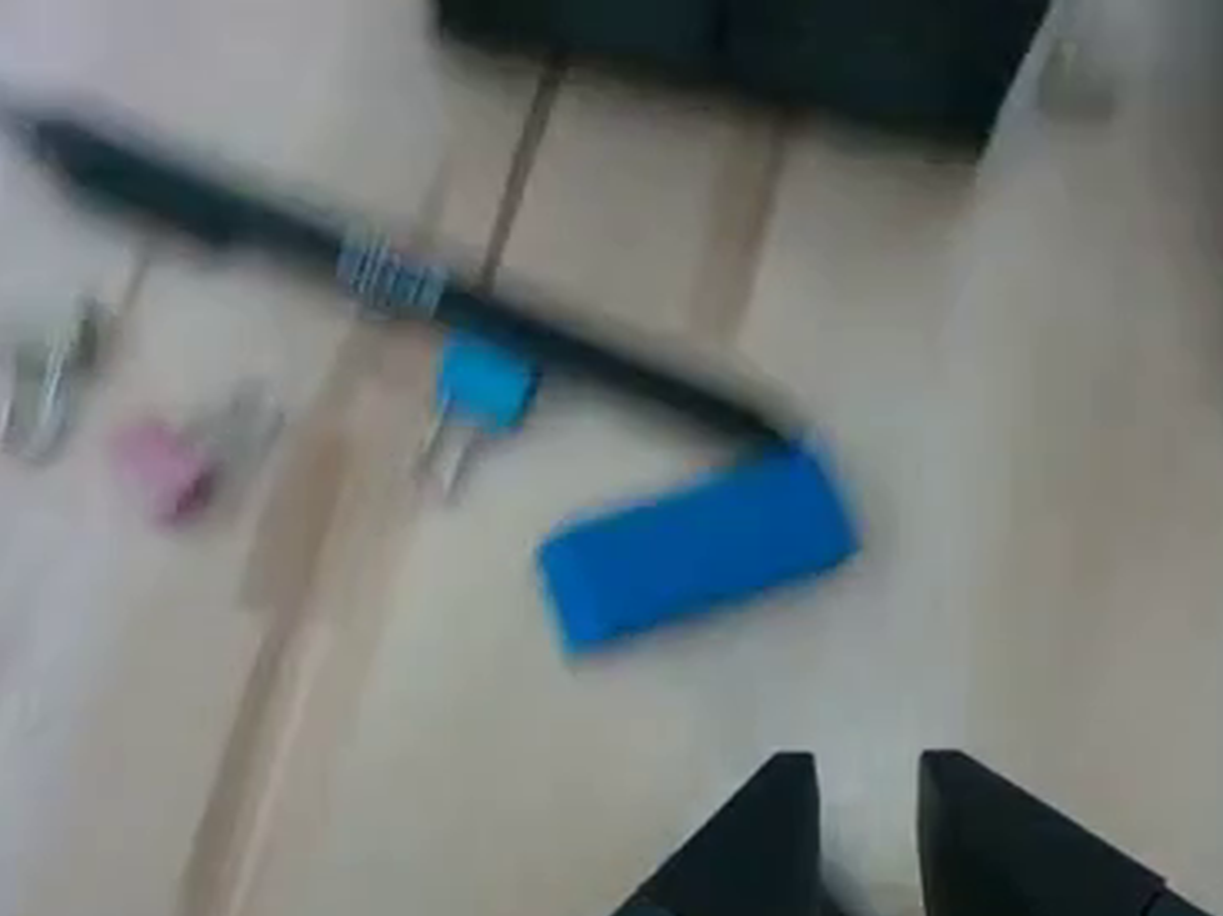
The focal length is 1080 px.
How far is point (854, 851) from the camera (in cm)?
17.0
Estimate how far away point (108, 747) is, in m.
0.160
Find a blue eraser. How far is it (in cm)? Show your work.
Pixel: (648, 564)
Edge pixels: (546, 597), (840, 498)
Size in pixels = sqrt((840 - 546)^2 + (597 - 498)^2) = 310 px
Real size ≈ 5.0 cm
Depth = focal length * real size / size in pixels = 1080 * 5.0 / 310 = 17.4 cm
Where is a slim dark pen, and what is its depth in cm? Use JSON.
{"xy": [168, 194], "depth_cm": 17.7}
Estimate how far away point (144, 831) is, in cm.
15.8
